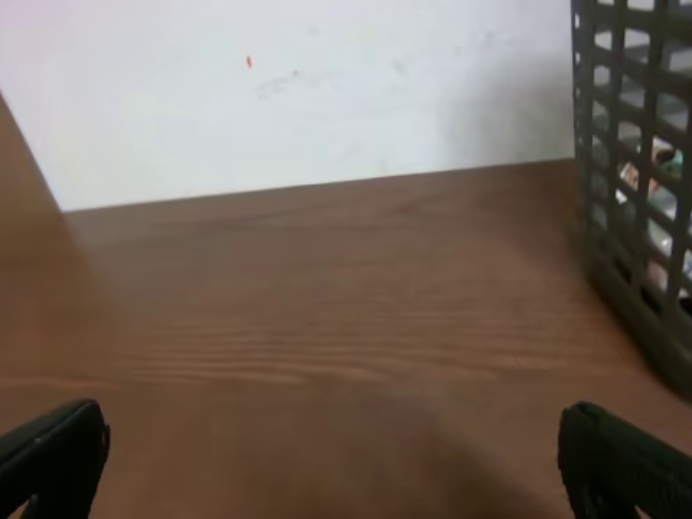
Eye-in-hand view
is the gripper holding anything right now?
no, nothing
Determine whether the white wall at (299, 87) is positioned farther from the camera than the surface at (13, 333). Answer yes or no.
yes
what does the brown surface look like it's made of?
wood, or something wood-grained
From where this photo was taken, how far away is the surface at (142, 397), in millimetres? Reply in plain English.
It's about 346 mm away.
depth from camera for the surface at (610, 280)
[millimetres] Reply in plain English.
About 343 mm from the camera.
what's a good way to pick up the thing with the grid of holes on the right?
grip it by its rim or side and keep it upright so nothing inside spills out.
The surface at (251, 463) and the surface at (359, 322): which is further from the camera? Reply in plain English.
It would be the surface at (359, 322).
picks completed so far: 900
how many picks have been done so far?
900 picks
